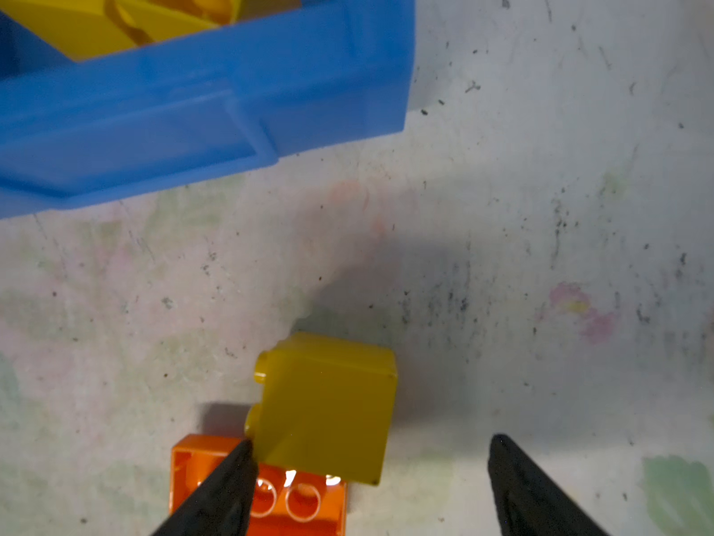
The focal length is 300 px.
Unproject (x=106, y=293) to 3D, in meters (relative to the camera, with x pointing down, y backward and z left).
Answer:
(0.010, -0.127, 0.103)

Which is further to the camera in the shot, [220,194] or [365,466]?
[220,194]

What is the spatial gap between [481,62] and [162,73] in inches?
4.28

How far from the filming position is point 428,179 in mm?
118

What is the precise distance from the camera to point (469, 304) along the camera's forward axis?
117 mm

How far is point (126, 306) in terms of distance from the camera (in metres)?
0.126

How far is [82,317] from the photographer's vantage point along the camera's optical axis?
0.128 meters

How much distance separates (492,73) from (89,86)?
125mm

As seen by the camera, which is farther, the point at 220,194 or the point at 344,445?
the point at 220,194

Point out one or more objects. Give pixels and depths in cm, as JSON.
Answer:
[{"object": "table", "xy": [537, 232], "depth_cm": 11.5}, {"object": "yellow brick", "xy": [328, 408], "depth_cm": 9.0}, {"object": "orange brick", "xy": [301, 511], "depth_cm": 10.7}]

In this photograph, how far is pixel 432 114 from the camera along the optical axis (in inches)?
4.65

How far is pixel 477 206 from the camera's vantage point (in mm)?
117

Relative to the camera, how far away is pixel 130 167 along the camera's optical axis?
9.3 centimetres

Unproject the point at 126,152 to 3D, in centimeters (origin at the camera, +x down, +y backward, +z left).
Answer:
(-2.9, -8.4, 6.2)

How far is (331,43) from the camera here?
0.064 m

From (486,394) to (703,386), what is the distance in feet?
0.272

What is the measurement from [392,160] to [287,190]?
4.3 centimetres

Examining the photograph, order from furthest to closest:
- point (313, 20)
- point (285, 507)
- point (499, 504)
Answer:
point (285, 507) > point (499, 504) > point (313, 20)
